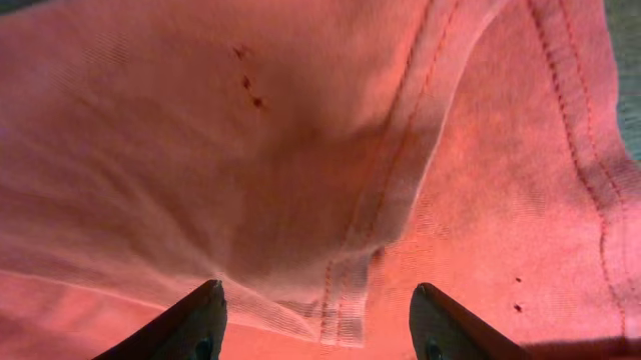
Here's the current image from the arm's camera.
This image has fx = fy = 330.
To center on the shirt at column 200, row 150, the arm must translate left.
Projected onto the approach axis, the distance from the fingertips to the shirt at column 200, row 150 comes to 2.8 centimetres.
